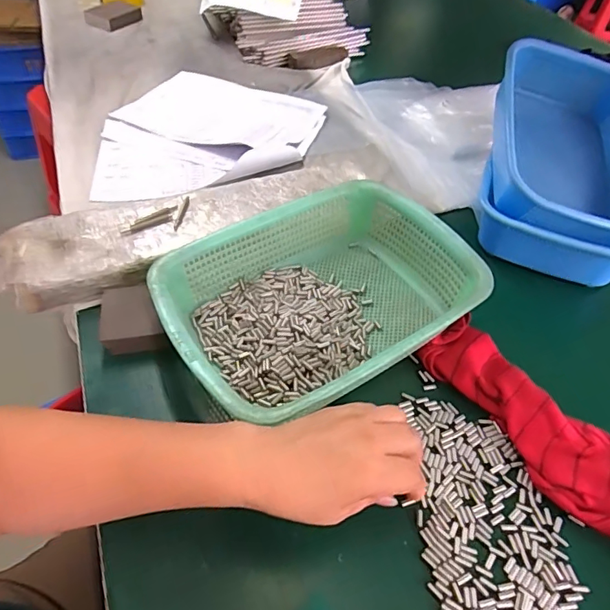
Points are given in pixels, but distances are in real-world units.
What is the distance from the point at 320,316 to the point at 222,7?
0.800 meters

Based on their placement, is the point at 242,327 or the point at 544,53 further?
the point at 544,53

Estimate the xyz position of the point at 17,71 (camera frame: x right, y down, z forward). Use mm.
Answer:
(-974, -793, 1670)

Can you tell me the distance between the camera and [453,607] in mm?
363

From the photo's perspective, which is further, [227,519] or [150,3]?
[150,3]

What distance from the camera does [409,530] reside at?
15.63 inches

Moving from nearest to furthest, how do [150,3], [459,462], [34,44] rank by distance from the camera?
1. [459,462]
2. [150,3]
3. [34,44]

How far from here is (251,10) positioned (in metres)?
1.003

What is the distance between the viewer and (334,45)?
0.976 metres

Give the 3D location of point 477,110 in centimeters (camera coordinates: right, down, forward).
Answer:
(28.7, -32.4, 80.8)

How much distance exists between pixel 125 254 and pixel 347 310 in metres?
0.248

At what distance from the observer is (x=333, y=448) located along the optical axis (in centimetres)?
33.9

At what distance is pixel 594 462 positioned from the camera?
412mm

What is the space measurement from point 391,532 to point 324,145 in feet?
1.915

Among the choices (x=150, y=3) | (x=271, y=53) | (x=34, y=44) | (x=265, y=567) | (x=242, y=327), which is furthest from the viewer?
(x=34, y=44)

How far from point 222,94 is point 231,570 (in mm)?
734

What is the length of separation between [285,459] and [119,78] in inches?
31.98

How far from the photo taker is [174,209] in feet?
1.934

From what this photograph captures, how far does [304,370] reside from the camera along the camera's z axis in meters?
0.467

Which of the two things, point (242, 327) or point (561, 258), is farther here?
point (561, 258)

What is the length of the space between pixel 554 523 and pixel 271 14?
3.326 ft

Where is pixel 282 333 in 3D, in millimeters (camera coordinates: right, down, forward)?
(-23, 28, 486)

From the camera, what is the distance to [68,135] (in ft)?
2.459
